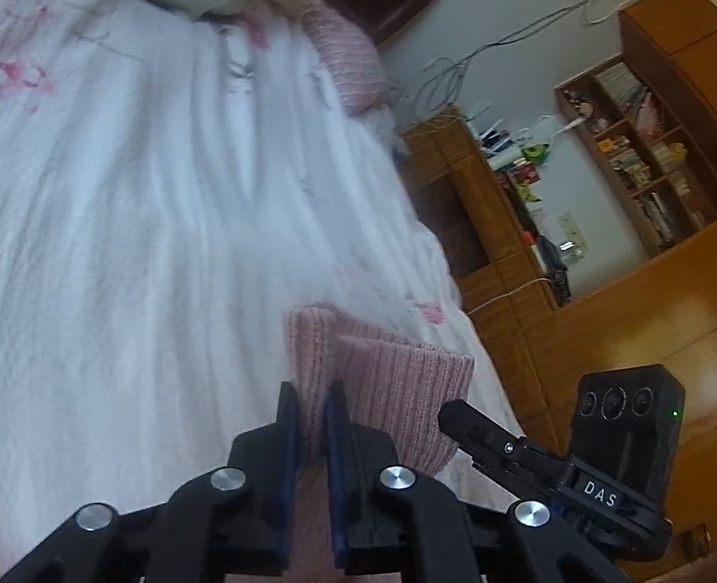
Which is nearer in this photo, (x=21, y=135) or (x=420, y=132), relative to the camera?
(x=21, y=135)

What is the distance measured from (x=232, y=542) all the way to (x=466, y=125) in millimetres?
2292

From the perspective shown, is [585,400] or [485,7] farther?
[485,7]

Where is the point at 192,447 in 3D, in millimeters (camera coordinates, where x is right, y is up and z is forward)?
(-84, -81, 203)

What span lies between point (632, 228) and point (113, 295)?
2.505 metres

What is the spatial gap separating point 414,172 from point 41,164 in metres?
2.115

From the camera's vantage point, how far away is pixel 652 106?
1893mm

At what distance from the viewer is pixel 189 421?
0.210 metres

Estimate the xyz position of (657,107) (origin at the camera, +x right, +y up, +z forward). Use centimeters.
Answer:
(172.3, 100.3, 187.8)

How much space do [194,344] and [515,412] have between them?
1729 mm

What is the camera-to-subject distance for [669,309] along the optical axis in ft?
4.694

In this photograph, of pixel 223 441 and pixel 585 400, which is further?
pixel 585 400

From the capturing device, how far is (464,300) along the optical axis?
1939 mm

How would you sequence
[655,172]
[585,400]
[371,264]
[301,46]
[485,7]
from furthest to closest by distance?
[655,172]
[485,7]
[301,46]
[371,264]
[585,400]

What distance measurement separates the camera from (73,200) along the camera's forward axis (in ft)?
0.636

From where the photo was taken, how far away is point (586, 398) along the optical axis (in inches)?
10.91

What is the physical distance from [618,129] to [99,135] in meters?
2.557

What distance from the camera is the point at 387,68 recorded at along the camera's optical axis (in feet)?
5.963

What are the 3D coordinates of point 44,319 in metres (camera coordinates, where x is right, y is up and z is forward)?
(-0.141, -0.014, 0.160)

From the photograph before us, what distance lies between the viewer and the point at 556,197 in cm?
234.6

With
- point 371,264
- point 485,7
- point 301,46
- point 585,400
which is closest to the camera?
point 585,400

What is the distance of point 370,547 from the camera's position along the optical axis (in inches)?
2.57

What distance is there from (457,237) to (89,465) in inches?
81.46
